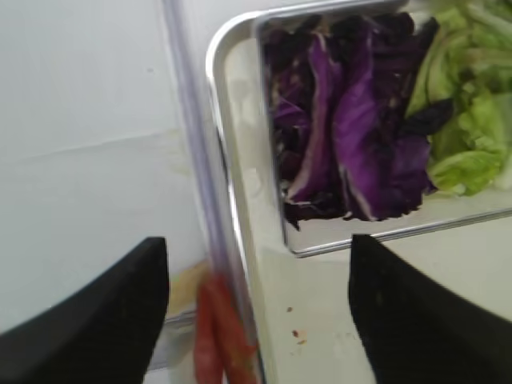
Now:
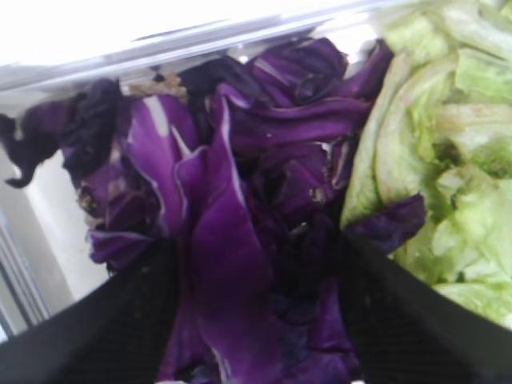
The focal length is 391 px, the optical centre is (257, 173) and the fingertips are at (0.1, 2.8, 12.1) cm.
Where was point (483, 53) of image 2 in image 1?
[486, 26]
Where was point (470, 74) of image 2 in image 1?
[480, 36]
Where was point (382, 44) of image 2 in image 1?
[433, 19]
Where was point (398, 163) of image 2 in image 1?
[439, 82]
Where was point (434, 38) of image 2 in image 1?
[460, 18]
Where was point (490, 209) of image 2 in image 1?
[488, 106]
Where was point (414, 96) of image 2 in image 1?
[449, 45]
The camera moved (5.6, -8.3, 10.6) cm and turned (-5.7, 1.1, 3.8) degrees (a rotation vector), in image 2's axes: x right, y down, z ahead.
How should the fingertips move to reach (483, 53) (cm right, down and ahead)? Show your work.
Same point in image 1: (486, 26)
Lens distortion: small
With the camera's turn undone = (486, 26) rotated by (5.7, -1.1, -3.8) degrees = (474, -34)
Shift in y = -34 - 53 = -87 px
Pixels from centre = -34 - 173 = -207 px
Depth = (focal length × move down - pixels from centre × move ahead) / shift = (391 × (-8.3) - (-207) × 10.6) / (-87) = (-3245.3 - (-2194.2)) / (-87) = -1051.1 / (-87) = 12.1 cm
Right of the camera = (x - centre x) × depth / focal length = (483 - 257) × 12.1 / 391 = 7.0 cm
Down from the camera = (y - centre y) × depth / focal length = (53 - 173) × 12.1 / 391 = -3.7 cm
Offset = (right, down, depth) - fingertips = (7.0, -3.7, 12.1) - (0.1, 2.8, 12.1) = (6.9, -6.5, 0.0) cm
Between the fingers? no
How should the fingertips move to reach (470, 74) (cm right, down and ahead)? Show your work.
Same point in image 1: (480, 36)
Lens distortion: small
With the camera's turn undone = (480, 36) rotated by (5.7, -1.1, -3.8) degrees = (468, -23)
Shift in y = -23 - 74 = -97 px
Pixels from centre = -23 - 173 = -196 px
Depth = (focal length × move down - pixels from centre × move ahead) / shift = (391 × (-8.3) - (-196) × 10.6) / (-97) = (-3245.3 - (-2077.6)) / (-97) = -1167.7 / (-97) = 12.0 cm
Right of the camera = (x - centre x) × depth / focal length = (470 - 257) × 12.0 / 391 = 6.5 cm
Down from the camera = (y - centre y) × depth / focal length = (74 - 173) × 12.0 / 391 = -3.0 cm
Offset = (right, down, depth) - fingertips = (6.5, -3.0, 12.0) - (0.1, 2.8, 12.1) = (6.4, -5.8, -0.1) cm
Between the fingers? no
